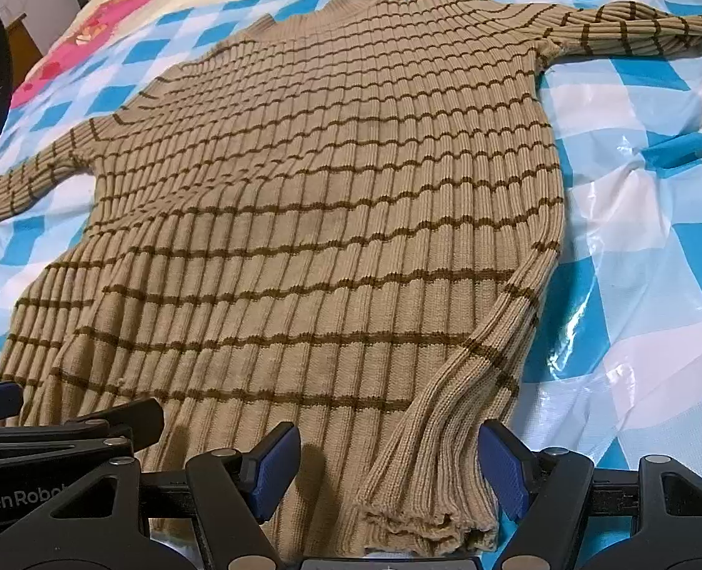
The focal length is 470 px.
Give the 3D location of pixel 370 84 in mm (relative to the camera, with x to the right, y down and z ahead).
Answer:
(12, -150, 328)

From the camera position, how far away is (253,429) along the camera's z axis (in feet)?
0.599

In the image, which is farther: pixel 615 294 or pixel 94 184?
pixel 94 184

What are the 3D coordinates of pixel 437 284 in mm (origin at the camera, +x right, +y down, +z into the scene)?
(36, 0, 192)

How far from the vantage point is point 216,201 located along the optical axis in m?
0.262

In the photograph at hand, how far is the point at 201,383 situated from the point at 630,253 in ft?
0.696

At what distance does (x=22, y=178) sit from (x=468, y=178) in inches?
18.13

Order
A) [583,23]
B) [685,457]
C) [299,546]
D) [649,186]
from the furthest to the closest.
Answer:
[583,23] > [649,186] > [299,546] > [685,457]

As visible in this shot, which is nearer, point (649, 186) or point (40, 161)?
point (649, 186)

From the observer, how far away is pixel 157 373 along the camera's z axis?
21.6 centimetres

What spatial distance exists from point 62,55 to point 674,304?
1.211m

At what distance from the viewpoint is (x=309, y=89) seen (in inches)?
13.29

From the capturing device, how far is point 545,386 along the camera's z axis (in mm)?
174

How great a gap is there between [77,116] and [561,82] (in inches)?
21.05

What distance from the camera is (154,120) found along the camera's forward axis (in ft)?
1.296

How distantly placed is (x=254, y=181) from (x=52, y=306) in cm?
15.2

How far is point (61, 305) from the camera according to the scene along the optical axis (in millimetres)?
255

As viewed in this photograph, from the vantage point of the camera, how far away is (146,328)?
0.770 ft

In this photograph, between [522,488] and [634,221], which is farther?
[634,221]

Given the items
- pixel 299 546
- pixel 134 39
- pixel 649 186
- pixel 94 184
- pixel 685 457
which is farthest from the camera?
pixel 134 39

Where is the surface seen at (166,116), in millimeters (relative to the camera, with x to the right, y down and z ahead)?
(-174, -158, 395)

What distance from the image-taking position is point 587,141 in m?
0.244

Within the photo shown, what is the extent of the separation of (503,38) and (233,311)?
0.948 feet
